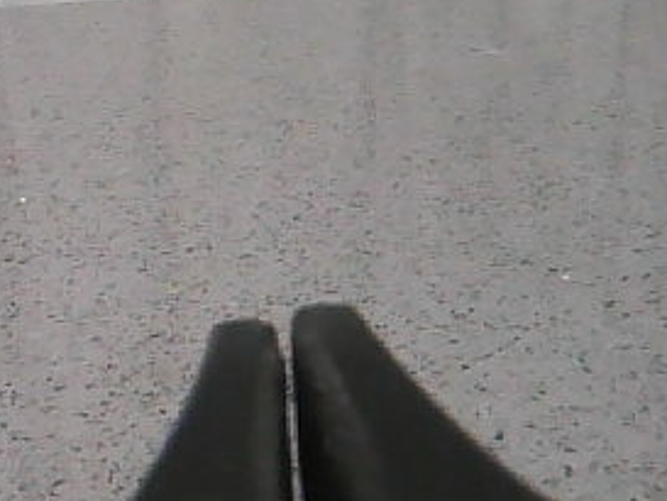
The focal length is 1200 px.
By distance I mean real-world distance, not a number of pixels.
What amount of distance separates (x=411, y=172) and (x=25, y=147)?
0.568 ft

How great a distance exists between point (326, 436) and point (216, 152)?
39.9cm

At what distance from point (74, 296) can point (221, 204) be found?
0.07 m

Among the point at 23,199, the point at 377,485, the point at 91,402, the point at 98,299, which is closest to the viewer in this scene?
the point at 377,485

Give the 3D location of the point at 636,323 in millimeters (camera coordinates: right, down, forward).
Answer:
(85, 20, 361)

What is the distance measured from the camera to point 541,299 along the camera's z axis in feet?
1.23

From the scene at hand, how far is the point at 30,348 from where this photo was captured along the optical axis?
0.36 m

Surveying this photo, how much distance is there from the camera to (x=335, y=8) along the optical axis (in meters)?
0.67

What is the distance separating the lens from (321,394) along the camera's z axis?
0.10m

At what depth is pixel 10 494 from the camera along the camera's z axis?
301mm

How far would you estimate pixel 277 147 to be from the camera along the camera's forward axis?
0.49 m

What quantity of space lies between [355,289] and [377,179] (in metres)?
0.09

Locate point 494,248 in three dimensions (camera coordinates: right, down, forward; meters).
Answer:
(0.052, -0.001, 0.405)

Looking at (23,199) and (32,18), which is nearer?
(23,199)

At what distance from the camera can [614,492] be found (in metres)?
0.29

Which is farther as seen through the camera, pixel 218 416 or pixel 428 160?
pixel 428 160

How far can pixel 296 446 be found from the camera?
97mm

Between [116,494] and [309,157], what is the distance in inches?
8.42

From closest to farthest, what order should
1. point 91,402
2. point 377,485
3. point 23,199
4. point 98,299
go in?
point 377,485 < point 91,402 < point 98,299 < point 23,199

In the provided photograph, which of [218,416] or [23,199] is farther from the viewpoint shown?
[23,199]

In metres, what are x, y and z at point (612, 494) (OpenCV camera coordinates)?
(0.062, 0.054, 0.293)

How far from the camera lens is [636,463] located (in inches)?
11.93

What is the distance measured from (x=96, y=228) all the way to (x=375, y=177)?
0.11 meters
